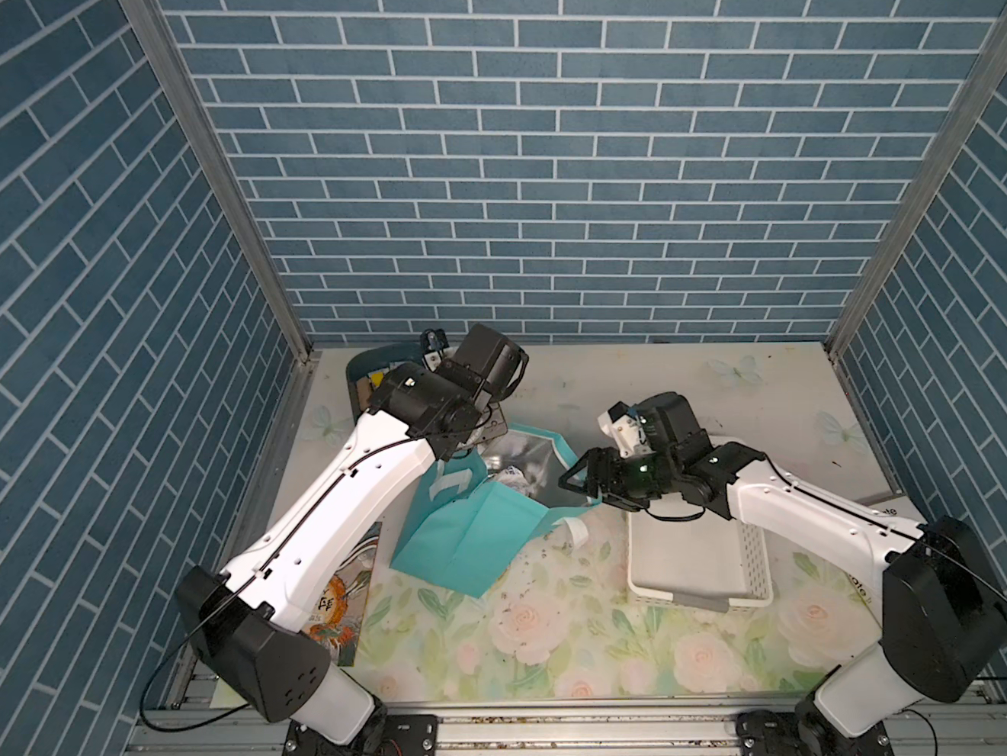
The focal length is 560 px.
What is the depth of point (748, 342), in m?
1.29
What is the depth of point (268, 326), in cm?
115.1
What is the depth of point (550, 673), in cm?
81.4
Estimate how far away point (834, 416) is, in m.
1.12
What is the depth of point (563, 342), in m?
1.27
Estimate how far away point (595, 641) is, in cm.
84.3
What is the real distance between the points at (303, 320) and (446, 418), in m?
0.87
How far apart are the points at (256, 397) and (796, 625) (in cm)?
104.0
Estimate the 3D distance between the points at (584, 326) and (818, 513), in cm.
77.1
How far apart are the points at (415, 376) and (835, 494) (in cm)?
42.1
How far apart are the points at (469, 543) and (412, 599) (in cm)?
17.5
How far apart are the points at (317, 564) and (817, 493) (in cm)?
46.2
